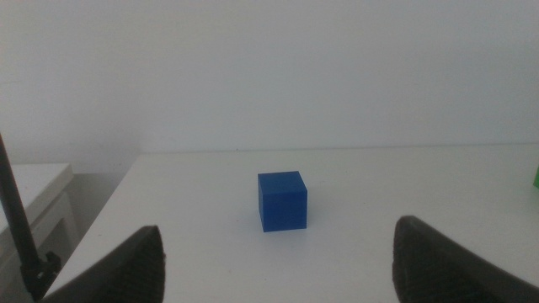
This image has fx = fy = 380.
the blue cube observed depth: 450 millimetres
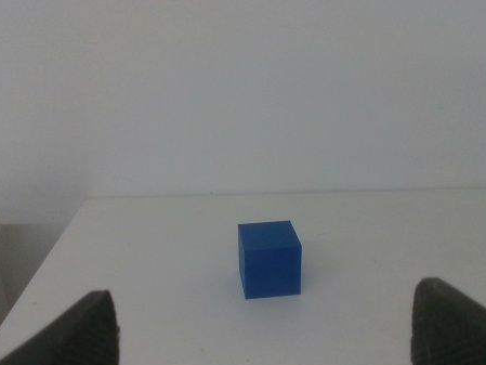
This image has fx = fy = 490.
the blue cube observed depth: 451 millimetres
